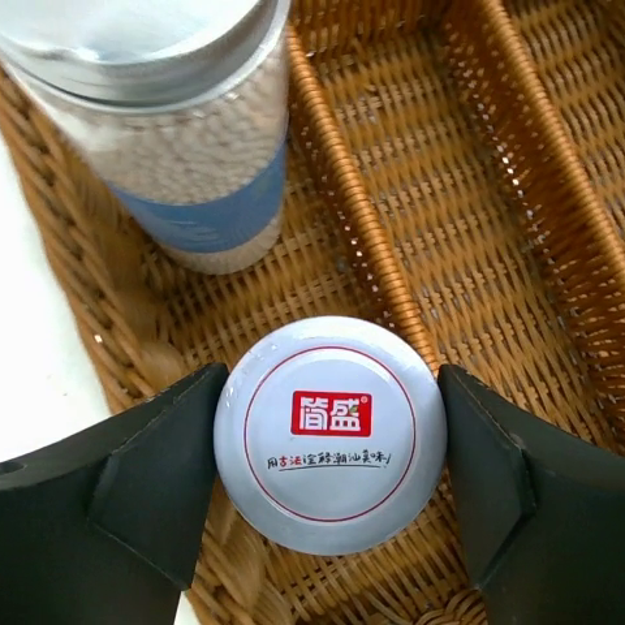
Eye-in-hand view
* **lateral correction for the basket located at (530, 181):** Right.
* **fingertip distance (the white-lidded jar located at (330, 435)):** 3.3 centimeters.
* **approach-axis distance from the jaw tips to the basket:** 10.7 centimeters.
